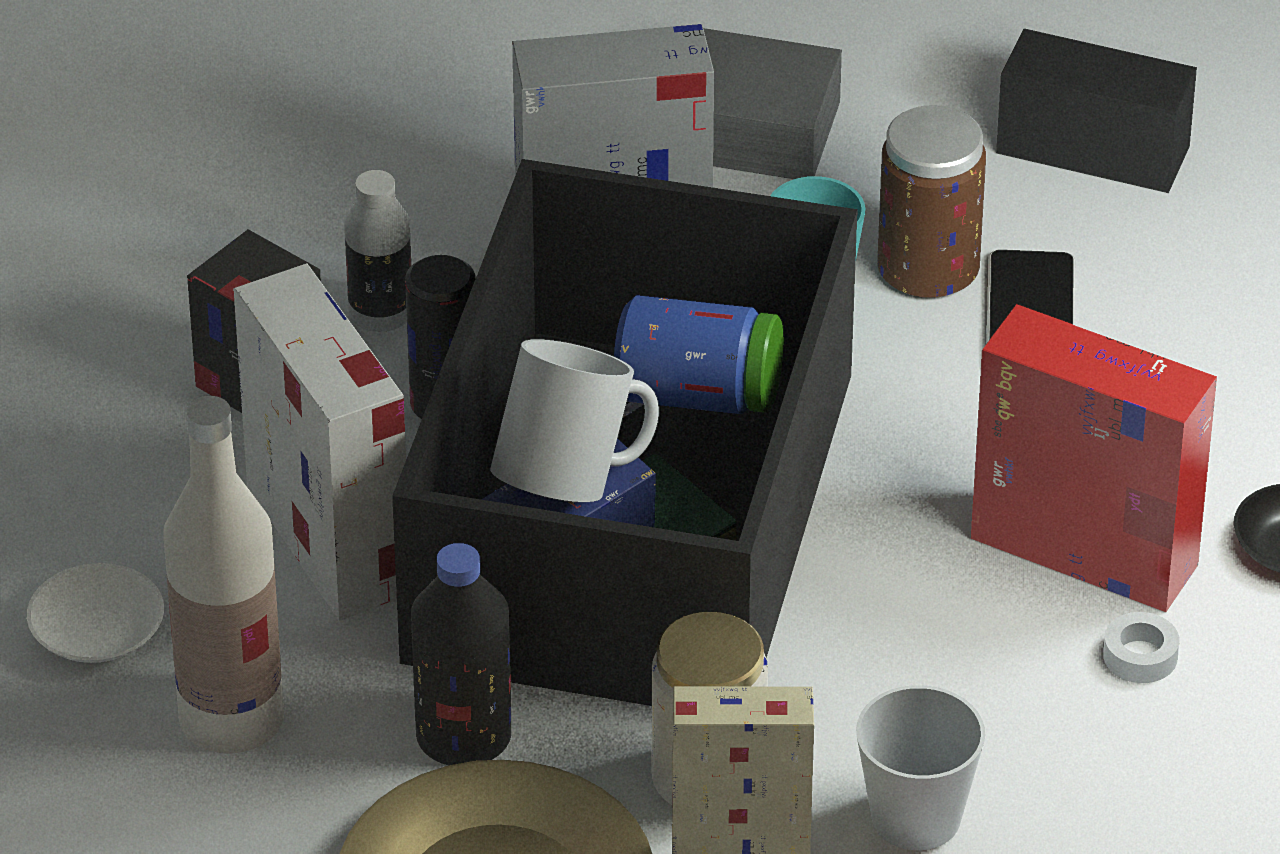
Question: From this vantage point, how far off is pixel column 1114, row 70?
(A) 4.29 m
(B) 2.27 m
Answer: (A)

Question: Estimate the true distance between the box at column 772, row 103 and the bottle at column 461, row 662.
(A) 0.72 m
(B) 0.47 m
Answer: (A)

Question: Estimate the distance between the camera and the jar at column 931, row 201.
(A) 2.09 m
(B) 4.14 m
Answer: (B)

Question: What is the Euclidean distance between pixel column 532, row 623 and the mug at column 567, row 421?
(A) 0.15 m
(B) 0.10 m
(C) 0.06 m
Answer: (A)

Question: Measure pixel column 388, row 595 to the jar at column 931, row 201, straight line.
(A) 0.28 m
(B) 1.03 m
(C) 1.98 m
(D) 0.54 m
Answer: (D)

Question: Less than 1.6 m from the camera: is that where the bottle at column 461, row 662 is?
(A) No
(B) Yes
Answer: (A)

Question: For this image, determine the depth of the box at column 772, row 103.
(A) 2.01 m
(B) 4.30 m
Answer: (B)

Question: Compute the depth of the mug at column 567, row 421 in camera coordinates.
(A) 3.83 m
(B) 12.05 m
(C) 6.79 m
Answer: (A)

